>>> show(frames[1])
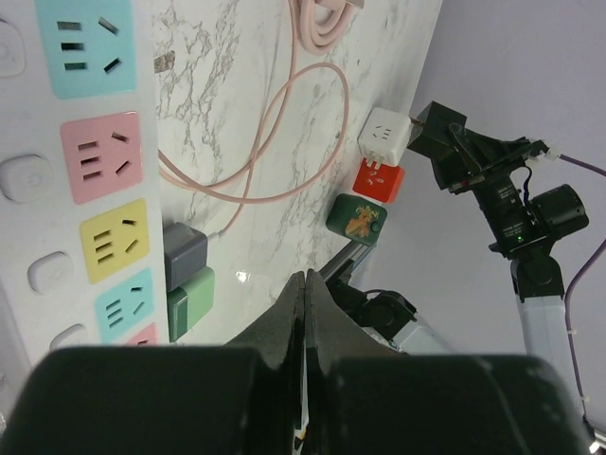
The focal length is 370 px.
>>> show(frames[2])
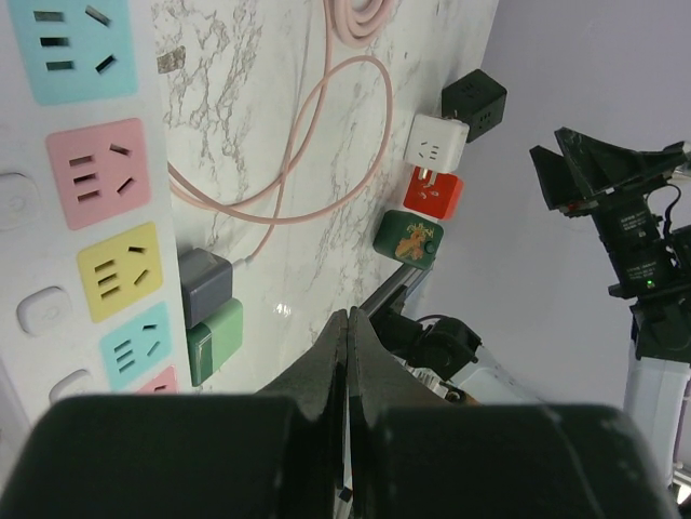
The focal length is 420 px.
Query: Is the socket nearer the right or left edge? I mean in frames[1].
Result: left
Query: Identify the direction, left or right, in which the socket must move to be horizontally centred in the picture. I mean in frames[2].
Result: right
